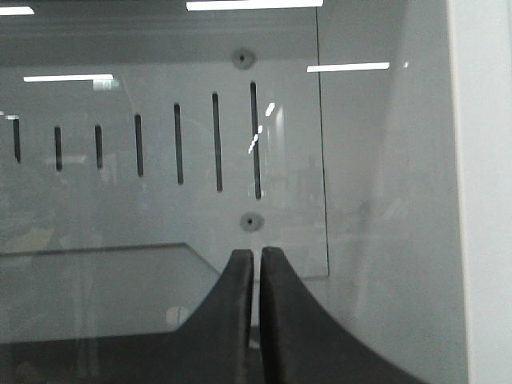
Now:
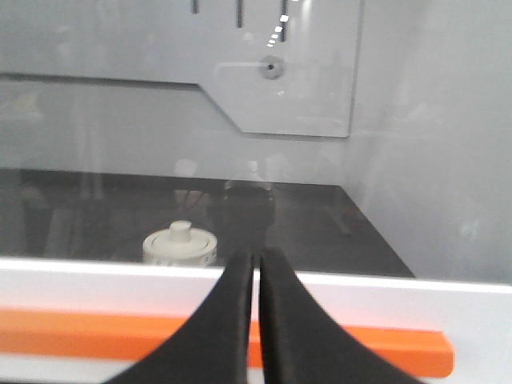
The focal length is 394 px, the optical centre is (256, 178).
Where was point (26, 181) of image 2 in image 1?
[22, 358]
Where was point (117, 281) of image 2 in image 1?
out of view
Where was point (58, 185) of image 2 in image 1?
[52, 359]
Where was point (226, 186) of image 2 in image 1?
hidden
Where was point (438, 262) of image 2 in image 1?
out of view
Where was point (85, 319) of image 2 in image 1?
out of view
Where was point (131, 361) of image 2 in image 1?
out of view
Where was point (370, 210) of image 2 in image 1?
hidden
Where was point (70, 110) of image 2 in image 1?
[65, 280]
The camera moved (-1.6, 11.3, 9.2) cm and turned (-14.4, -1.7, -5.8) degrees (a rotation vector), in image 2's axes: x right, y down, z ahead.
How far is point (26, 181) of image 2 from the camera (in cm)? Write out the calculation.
Match in image 1: (22, 358)
Lens distortion: small
With the camera's turn undone = (22, 358) rotated by (14.4, 1.7, 5.8) degrees = (42, 226)
Disparity in y = 226 − 181 = 45 px
Pixels from centre = 226 − 178 = 48 px
Depth = (focal length × move down − pixels from centre × move ahead) / disparity = (394 × 11.3 − 48 × 9.2) / 45 = (4452.2 − 441.6) / 45 = 4010.6 / 45 = 89.1 cm
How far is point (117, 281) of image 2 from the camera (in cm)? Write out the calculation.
Match in image 1: out of view, so can't triangulate
Depth ≈ 28.3 cm
